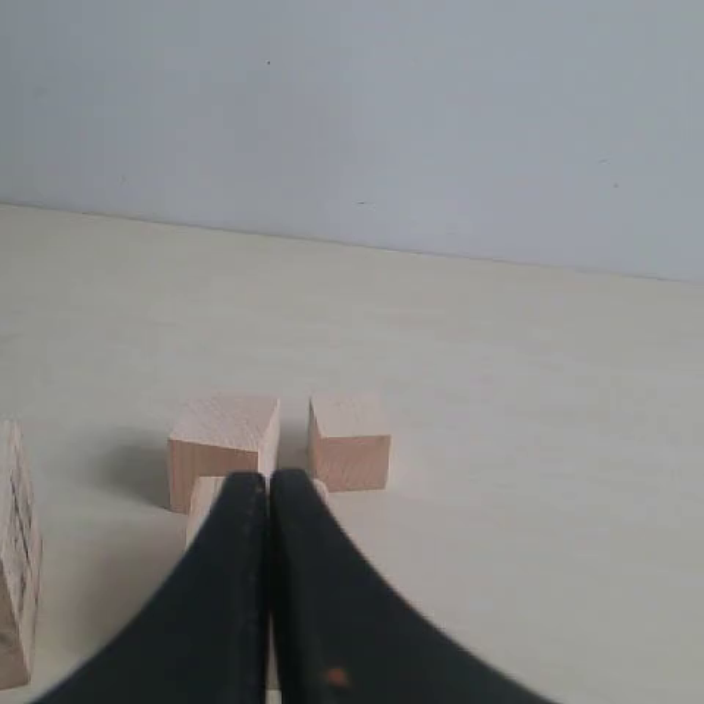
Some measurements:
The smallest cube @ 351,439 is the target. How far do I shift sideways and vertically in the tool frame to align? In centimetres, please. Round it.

Right by 5 centimetres, down by 12 centimetres.

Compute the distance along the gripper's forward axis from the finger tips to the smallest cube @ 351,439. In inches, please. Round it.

9 inches.

